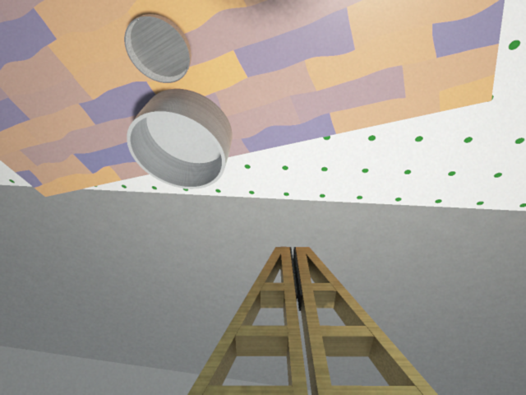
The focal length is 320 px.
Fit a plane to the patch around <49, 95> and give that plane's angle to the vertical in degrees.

90

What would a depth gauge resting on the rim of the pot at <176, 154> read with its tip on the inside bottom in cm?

4

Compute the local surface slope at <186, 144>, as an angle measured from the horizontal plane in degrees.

0

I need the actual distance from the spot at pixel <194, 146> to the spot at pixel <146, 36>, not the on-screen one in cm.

12

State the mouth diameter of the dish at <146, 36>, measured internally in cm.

6

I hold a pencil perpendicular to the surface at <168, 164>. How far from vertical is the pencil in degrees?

87

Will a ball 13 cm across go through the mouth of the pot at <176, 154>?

No

